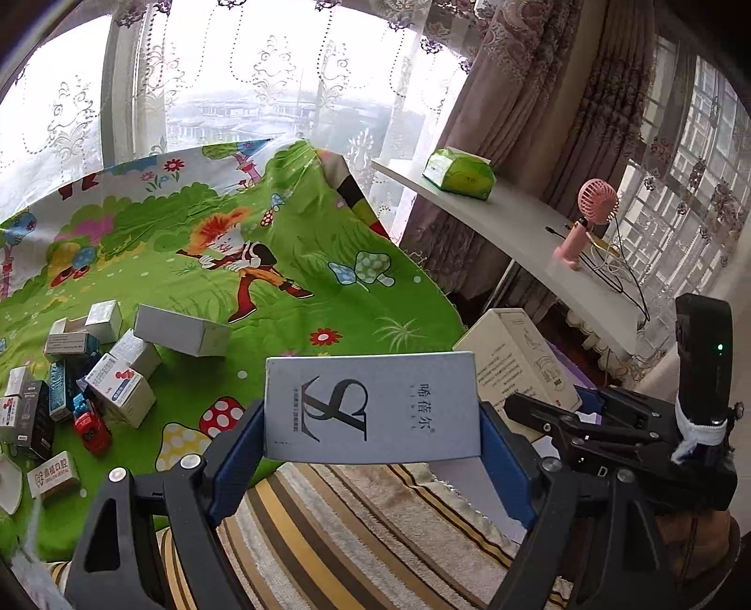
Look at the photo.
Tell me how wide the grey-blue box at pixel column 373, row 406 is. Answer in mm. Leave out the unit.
40

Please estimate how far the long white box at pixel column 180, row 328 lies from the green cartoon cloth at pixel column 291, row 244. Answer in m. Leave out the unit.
0.221

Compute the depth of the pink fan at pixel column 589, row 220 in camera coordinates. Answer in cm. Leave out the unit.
40.3

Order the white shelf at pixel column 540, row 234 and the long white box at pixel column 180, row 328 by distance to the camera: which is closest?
long white box

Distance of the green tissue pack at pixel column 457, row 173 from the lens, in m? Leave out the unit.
0.515

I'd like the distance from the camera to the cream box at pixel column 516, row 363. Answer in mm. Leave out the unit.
174

